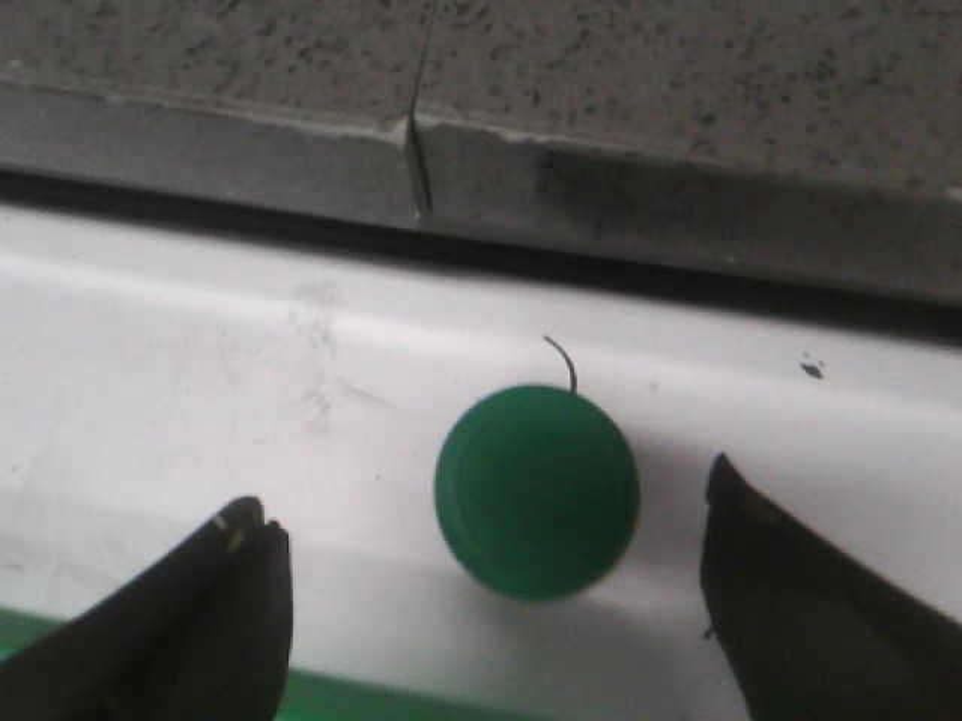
the green button est. width	3.7 cm.
